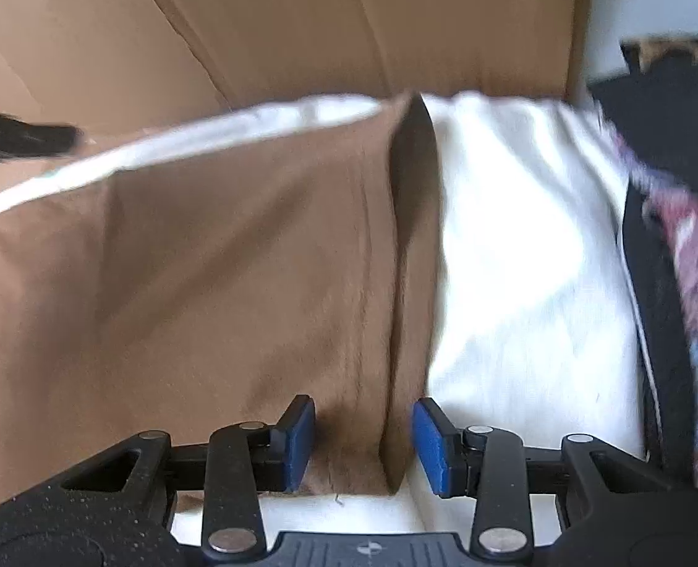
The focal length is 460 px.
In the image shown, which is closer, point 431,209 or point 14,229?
point 431,209

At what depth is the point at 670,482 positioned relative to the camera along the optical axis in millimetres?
59

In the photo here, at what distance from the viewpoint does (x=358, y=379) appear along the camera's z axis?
0.169 metres

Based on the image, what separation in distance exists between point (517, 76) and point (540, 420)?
17.5cm

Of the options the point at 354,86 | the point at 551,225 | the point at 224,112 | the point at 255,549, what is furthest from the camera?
the point at 224,112

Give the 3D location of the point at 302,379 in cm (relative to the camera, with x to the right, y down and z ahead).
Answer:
(-1.8, 3.7, 17.6)

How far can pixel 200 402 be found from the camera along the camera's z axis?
0.181m

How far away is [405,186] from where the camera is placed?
204 millimetres

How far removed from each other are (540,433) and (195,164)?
0.728ft

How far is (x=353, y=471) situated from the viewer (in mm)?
153

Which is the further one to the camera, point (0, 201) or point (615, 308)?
point (0, 201)

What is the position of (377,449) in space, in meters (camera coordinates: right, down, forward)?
(0.010, 0.058, 0.155)

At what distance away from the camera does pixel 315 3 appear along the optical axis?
203mm

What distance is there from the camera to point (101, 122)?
0.317 metres

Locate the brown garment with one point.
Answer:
(161,275)

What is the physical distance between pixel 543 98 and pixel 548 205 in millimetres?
89

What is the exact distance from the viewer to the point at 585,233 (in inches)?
6.77

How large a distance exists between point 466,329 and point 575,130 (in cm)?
12.3
